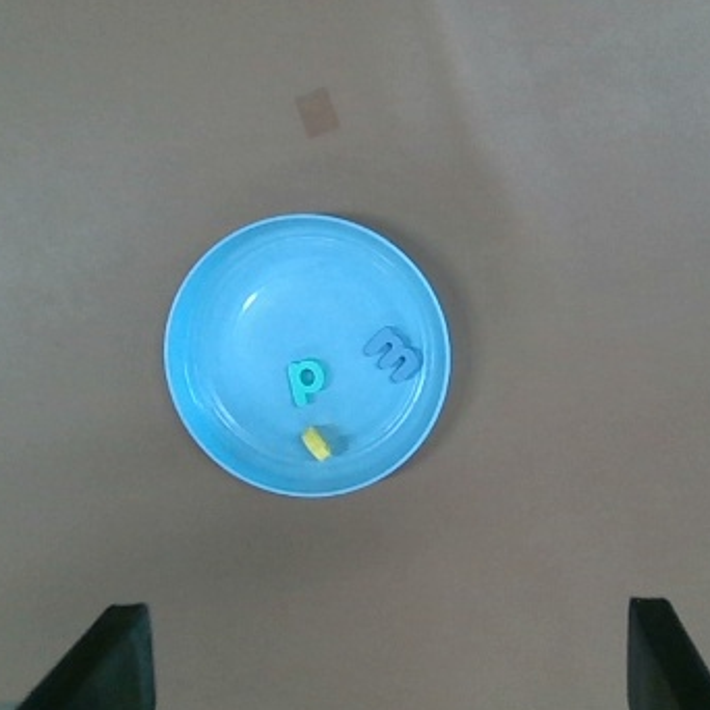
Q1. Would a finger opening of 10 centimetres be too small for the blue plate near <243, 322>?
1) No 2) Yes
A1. 2

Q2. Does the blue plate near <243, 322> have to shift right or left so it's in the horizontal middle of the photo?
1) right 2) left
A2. 1

